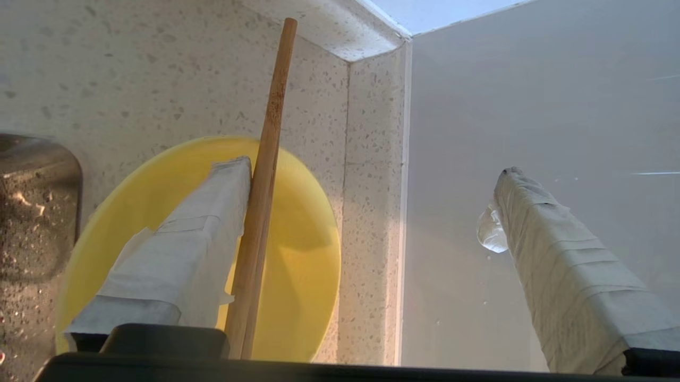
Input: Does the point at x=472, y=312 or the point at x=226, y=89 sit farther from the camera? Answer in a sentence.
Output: I'd go with the point at x=472, y=312.
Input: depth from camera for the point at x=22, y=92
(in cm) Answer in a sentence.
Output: The point at x=22, y=92 sits about 13.7 cm away.
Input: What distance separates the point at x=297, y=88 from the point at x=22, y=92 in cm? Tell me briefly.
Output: About 14.8 cm, straight-line.
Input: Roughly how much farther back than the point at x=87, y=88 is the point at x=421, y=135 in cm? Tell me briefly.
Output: About 11.2 cm further away.
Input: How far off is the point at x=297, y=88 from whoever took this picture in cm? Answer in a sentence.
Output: It's 24.3 cm away.
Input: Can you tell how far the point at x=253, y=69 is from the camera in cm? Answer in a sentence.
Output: That's 21.5 cm.
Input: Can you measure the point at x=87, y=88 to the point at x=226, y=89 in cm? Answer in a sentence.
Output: I get 6.9 cm.
